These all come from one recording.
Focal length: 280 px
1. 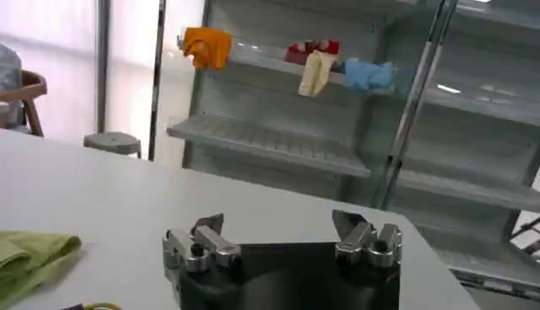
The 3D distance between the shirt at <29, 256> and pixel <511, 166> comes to 6.5 ft.
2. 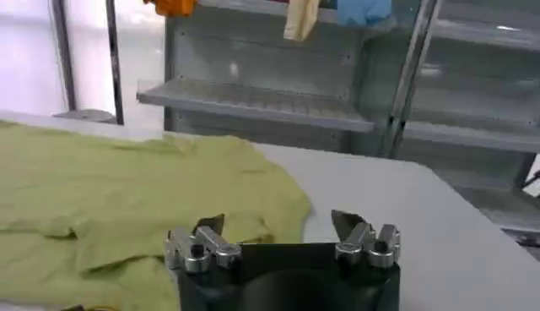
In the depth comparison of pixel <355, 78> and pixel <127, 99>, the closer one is pixel <127, 99>.
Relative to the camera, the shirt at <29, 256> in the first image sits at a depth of 1.1 ft.
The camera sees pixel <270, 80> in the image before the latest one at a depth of 4.8 ft.
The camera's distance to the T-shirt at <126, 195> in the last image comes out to 1.1 ft.
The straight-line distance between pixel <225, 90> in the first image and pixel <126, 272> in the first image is 4.2 ft.
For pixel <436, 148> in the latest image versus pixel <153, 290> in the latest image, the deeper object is pixel <436, 148> in the latest image.
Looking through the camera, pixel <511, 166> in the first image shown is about 5.0 ft away.
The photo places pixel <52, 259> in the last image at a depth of 0.7 ft.
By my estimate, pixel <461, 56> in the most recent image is 4.1 ft from the camera.
